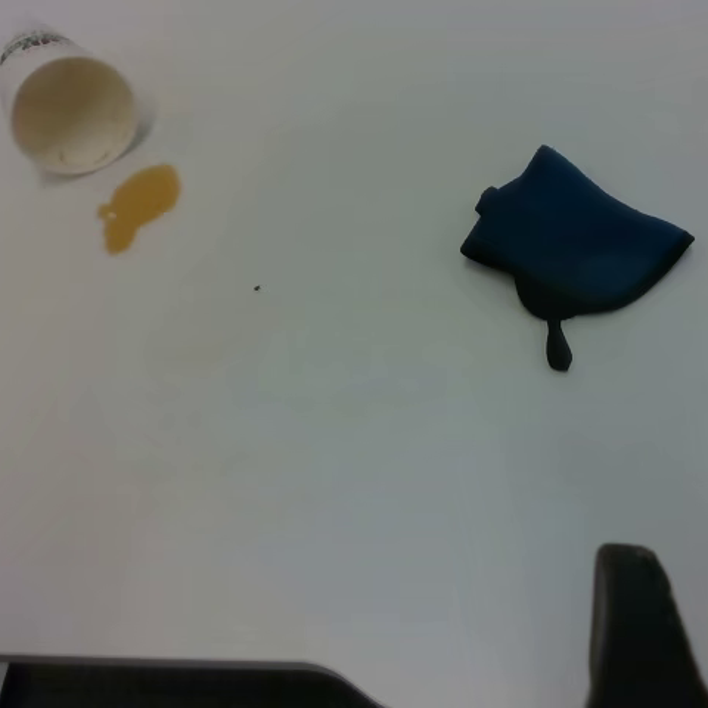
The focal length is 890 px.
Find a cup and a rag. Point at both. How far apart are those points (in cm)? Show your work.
Cup: pixel (68, 106), depth ≈ 63.9 cm
Rag: pixel (574, 248), depth ≈ 58.3 cm
Gap in the image plane ≈ 36.5 cm
Depth gap = 63.9 − 58.3 = 5.6 cm
Total distance = √(gap in the image plane² + depth gap²) = √(36.5² + 5.6²) = 36.9 cm
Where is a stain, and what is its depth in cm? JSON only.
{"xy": [139, 207], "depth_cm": 64.3}
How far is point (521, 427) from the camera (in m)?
0.531
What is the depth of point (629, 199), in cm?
61.8
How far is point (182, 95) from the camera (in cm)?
70.3
